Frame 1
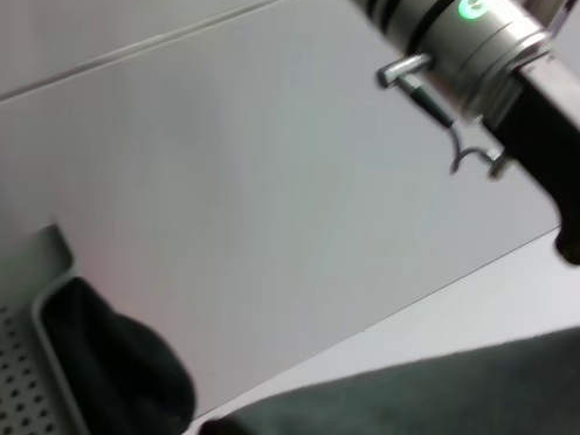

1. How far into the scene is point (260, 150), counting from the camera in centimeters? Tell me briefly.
In camera coordinates, point (260, 150) has a depth of 66.7 cm.
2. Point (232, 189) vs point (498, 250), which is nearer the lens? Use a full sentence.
In this photo, of point (232, 189) and point (498, 250), the one closer to the camera is point (232, 189).
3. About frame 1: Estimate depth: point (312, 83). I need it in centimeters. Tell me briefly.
The range from the camera to point (312, 83) is 66.8 cm.
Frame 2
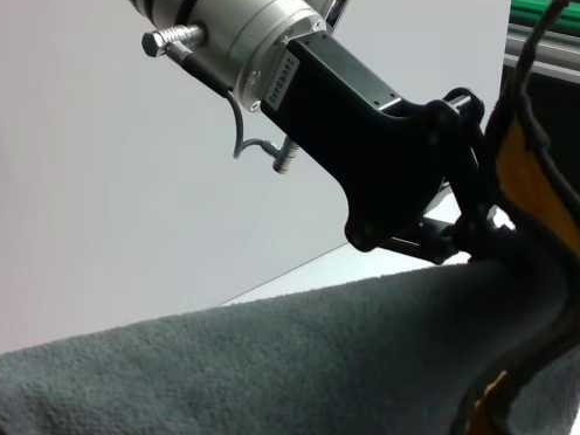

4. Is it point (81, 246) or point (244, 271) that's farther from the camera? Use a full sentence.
Ranking point (81, 246) and point (244, 271) by depth, the farther comes out as point (244, 271).
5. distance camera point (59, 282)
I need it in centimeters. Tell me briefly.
The distance between the lens and point (59, 282) is 69.1 cm.
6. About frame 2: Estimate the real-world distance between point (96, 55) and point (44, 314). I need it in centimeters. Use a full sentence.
The direct distance between point (96, 55) and point (44, 314) works out to 25.8 cm.
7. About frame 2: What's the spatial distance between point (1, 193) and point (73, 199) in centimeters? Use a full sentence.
The vector from point (1, 193) to point (73, 199) has a length of 6.5 cm.
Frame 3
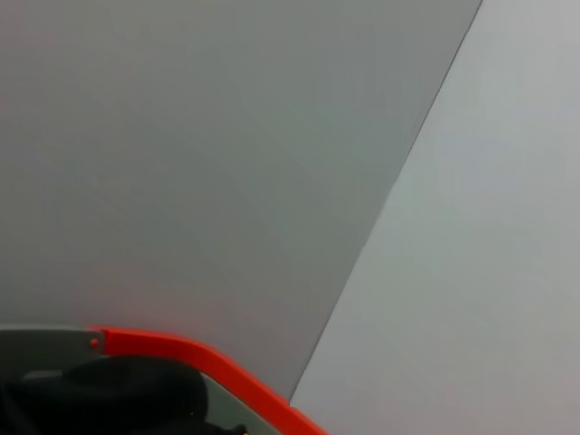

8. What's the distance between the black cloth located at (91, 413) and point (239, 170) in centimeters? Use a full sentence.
The real-world distance between the black cloth located at (91, 413) and point (239, 170) is approximately 26.6 cm.
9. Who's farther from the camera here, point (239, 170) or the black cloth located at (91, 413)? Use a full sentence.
Of point (239, 170) and the black cloth located at (91, 413), the more distant from the viewpoint is point (239, 170).
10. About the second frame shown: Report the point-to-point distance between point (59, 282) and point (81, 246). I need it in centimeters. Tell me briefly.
The Euclidean distance from point (59, 282) to point (81, 246) measures 4.2 cm.
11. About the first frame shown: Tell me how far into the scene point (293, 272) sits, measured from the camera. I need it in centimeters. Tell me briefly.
Point (293, 272) sits 74.7 cm from the camera.
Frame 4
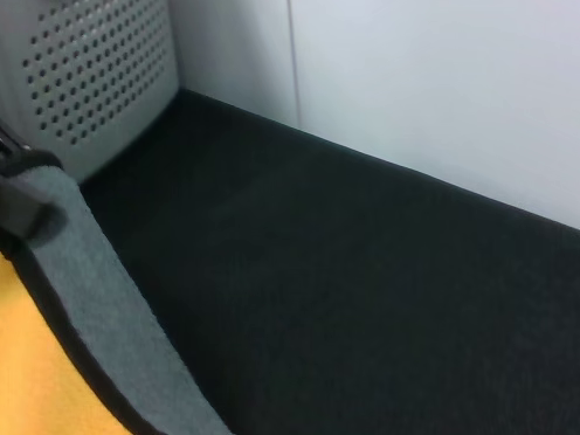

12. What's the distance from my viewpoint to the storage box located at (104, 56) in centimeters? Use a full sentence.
The distance between the lens and the storage box located at (104, 56) is 49.1 cm.
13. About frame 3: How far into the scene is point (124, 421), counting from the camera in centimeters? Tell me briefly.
The camera's distance to point (124, 421) comes out to 45.6 cm.
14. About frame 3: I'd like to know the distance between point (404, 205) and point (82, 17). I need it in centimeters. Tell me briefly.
Between point (404, 205) and point (82, 17), the distance is 33.8 cm.
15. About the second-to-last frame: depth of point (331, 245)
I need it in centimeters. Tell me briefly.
The distance from the camera to point (331, 245) is 70.8 cm.
